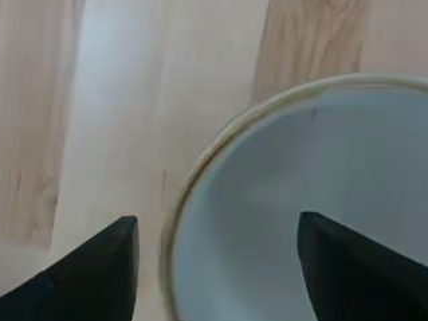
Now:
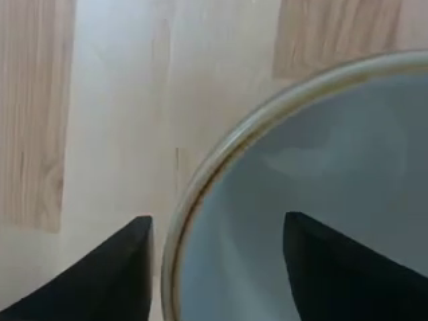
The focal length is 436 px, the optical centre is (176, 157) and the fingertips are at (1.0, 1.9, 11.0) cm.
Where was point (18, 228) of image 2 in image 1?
[9, 242]
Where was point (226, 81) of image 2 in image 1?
[209, 113]
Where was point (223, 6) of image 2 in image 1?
[209, 48]
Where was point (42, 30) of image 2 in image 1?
[46, 62]
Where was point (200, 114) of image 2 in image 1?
[185, 142]
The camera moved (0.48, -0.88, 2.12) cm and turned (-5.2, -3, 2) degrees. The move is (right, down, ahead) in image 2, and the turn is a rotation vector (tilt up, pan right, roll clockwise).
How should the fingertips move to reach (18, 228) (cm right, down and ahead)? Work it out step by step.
Match in image 1: (9, 242)
Lens distortion: small
Without the rotation = (9, 242) rotated by (5.2, 3, -2) degrees = (39, 206)
Disparity in y = 206 − 228 = -22 px
Pixels from centre = 206 − 157 = 49 px
Depth = (focal length × move down − pixels from centre × move ahead) / disparity = (436 × (-0.88) − 49 × 2.12) / (-22) = (-383.68 − 103.88) / (-22) = -487.56 / (-22) = 22.2 cm
Right of the camera = (x − centre x) × depth / focal length = (18 − 176) × 22.2 / 436 = -8.0 cm
Down from the camera = (y − centre y) × depth / focal length = (228 − 157) × 22.2 / 436 = 3.6 cm
From the fingertips = (right, down, depth) − fingertips = (-8.0, 3.6, 22.2) − (1.0, 1.9, 11.0) = (-9.0, 1.7, 11.2) cm
Between the fingers? no
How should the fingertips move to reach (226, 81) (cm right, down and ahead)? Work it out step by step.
Match in image 1: (209, 113)
Lens distortion: small
Without the rotation = (209, 113) rotated by (5.2, 3, -2) degrees = (230, 71)
Disparity in y = 71 − 81 = -10 px
Pixels from centre = 71 − 157 = -86 px
Depth = (focal length × move down − pixels from centre × move ahead) / disparity = (436 × (-0.88) − (-86) × 2.12) / (-10) = (-383.68 − (-182.32)) / (-10) = -201.36 / (-10) = 20.1 cm
Right of the camera = (x − centre x) × depth / focal length = (226 − 176) × 20.1 / 436 = 2.3 cm
Down from the camera = (y − centre y) × depth / focal length = (81 − 157) × 20.1 / 436 = -3.5 cm
From the fingertips = (right, down, depth) − fingertips = (2.3, -3.5, 20.1) − (1.0, 1.9, 11.0) = (1.3, -5.4, 9.1) cm
Between the fingers? no
